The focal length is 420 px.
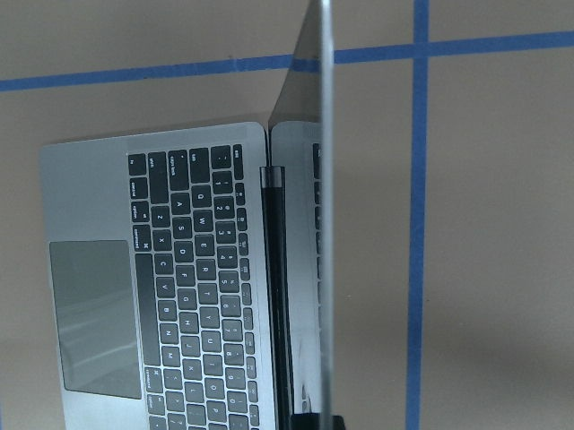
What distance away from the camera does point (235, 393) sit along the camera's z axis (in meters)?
0.33

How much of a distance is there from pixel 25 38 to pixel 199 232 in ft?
0.79

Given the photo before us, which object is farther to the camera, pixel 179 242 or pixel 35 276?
pixel 35 276

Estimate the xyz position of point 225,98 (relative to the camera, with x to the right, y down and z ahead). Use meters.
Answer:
(-0.048, -0.093, 0.327)

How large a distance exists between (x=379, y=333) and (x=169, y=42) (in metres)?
0.28

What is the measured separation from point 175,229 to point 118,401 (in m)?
0.16

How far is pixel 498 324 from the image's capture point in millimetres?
291

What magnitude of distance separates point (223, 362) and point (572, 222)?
27.0 cm

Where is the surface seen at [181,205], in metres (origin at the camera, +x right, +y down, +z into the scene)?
(-0.084, -0.009, 0.332)

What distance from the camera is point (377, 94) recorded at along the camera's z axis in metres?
0.30

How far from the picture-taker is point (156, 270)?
34.2 centimetres

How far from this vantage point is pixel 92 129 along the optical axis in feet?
1.18

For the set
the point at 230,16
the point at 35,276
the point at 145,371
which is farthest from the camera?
the point at 35,276

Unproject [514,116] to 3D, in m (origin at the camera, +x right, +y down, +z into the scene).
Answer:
(0.152, -0.067, 0.278)

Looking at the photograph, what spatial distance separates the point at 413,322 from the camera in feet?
1.00

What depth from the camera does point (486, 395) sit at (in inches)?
11.67

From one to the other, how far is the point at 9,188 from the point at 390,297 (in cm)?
35.5

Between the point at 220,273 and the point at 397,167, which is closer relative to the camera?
the point at 397,167

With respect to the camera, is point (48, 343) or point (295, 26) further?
point (48, 343)

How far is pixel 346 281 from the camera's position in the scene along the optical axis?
31.4 centimetres

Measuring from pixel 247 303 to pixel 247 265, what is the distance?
1.17 inches

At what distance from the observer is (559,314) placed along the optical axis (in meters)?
0.28

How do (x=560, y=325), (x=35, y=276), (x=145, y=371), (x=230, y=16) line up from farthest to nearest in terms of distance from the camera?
(x=35, y=276)
(x=145, y=371)
(x=230, y=16)
(x=560, y=325)
